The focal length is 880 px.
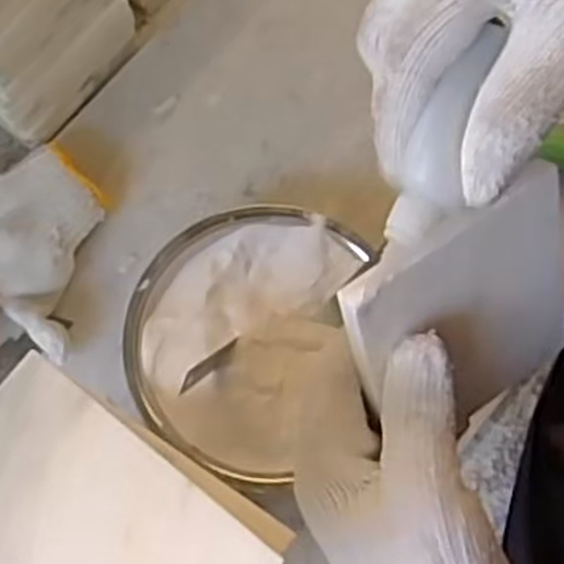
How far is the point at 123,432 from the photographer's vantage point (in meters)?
0.269

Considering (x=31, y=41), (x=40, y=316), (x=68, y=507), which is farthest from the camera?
(x=40, y=316)

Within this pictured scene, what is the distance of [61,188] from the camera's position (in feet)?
1.692

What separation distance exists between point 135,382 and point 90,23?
0.681 feet

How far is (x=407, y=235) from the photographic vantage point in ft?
1.057

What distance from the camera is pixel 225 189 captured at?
1.772ft

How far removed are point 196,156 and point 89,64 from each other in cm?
8.6

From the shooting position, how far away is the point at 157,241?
20.69 inches

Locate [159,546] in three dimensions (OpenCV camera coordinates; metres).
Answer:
(-0.036, 0.077, 0.260)

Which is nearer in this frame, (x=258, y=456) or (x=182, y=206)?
(x=258, y=456)

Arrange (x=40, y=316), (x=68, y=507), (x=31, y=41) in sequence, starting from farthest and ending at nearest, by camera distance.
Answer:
(x=40, y=316) → (x=31, y=41) → (x=68, y=507)

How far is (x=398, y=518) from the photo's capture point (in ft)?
1.101

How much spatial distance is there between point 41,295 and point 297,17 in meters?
0.246

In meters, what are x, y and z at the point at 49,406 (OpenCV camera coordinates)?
(-0.072, 0.039, 0.270)

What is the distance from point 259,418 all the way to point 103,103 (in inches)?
8.97

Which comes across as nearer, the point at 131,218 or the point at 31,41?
the point at 31,41

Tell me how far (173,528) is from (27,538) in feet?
0.143

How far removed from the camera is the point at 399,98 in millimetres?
312

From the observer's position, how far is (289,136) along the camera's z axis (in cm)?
55.2

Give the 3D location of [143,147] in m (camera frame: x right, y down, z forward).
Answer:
(-0.087, -0.084, 0.544)

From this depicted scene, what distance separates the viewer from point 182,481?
26.6cm

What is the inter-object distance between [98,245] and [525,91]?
29.8 cm

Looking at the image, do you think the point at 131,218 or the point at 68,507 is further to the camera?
the point at 131,218
